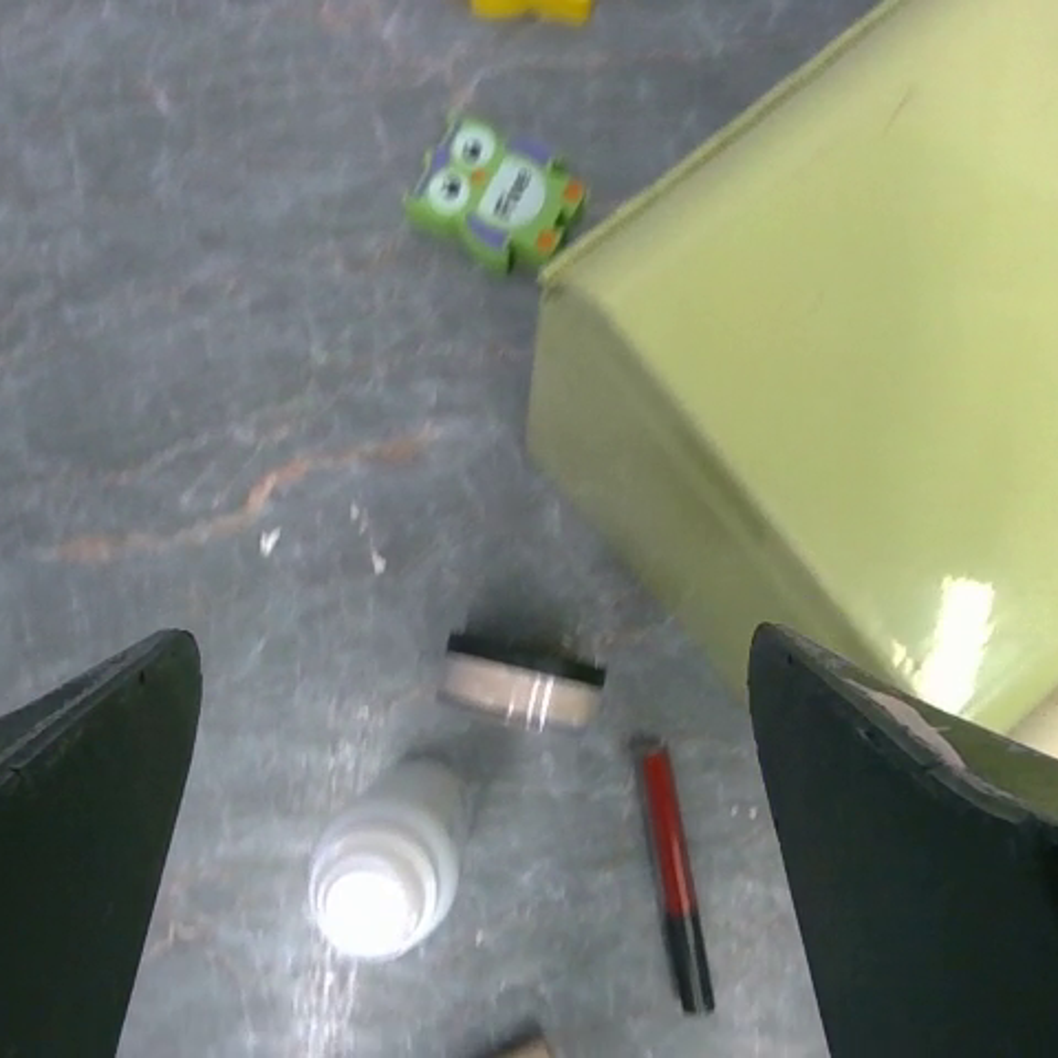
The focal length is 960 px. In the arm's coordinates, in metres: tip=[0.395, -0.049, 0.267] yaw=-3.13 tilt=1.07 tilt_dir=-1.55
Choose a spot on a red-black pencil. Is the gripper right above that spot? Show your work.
Red-black pencil: pixel (651, 750)
Going straight down, the gripper lands at: (489, 688)
Error right in the picture ≈ 0.065 m
Error up in the picture ≈ -0.024 m
Picture right, in the arm's axes = (cos(yaw), sin(yaw)) = (cos(-3.13), sin(-3.13)) = (-1.000, -0.012)
Picture up, in the arm's axes = (-sin(yaw), cos(yaw)) = (0.012, -1.000)
Move = error right × picture right + error up × picture up = 0.065 × (-1.000, -0.012) + (-0.024) × (0.012, -1.000) = (-0.065, 0.023) m
New position = tip + move = (0.395, -0.049) + (-0.065, 0.023) = (0.330, -0.026) m
Length of the move = √((-0.065)² + 0.023²) = 0.069 m
Lined up (within 0.02 m)? 0.069 ≥ 0.02, so no
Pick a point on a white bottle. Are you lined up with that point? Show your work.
White bottle: pixel (386, 860)
Going straight down, the gripper lands at: (489, 688)
Error right in the picture ≈ -0.026 m
Error up in the picture ≈ -0.046 m
Picture right, in the arm's axes = (cos(yaw), sin(yaw)) = (cos(-3.13), sin(-3.13)) = (-1.000, -0.012)
Picture up, in the arm's axes = (-sin(yaw), cos(yaw)) = (0.012, -1.000)
Move = error right × picture right + error up × picture up = -0.026 × (-1.000, -0.012) + (-0.046) × (0.012, -1.000) = (0.025, 0.046) m
New position = tip + move = (0.395, -0.049) + (0.025, 0.046) = (0.420, -0.003) m
Length of the move = √(0.025² + 0.046²) = 0.052 m
Lined up (within 0.02 m)? 0.052 ≥ 0.02, so no
